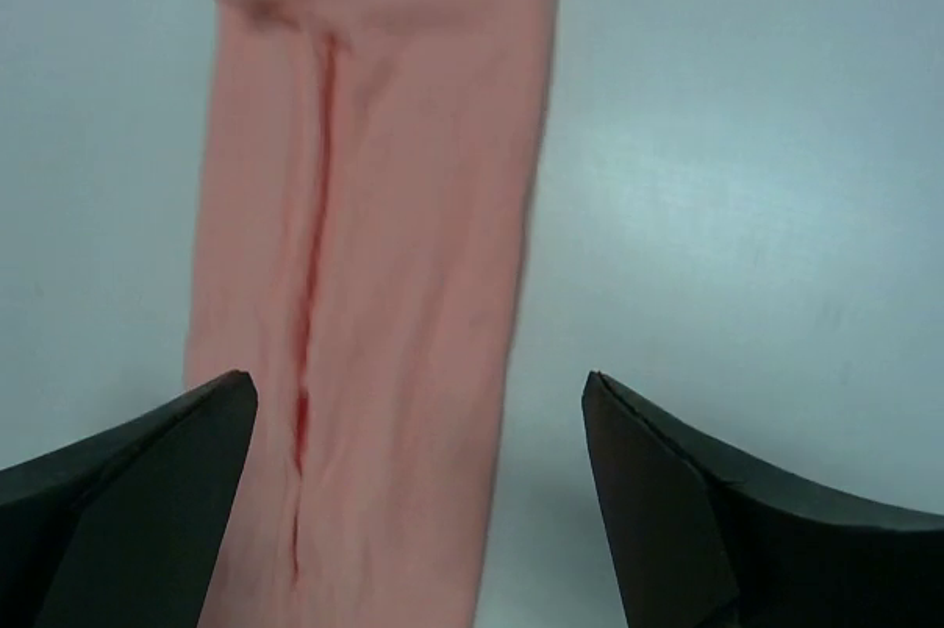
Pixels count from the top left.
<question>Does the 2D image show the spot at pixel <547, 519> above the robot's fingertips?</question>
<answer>no</answer>
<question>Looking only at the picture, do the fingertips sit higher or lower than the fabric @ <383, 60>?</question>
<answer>lower</answer>
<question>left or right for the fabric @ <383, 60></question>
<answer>left</answer>
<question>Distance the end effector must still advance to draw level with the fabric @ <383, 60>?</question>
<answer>23.6 cm</answer>
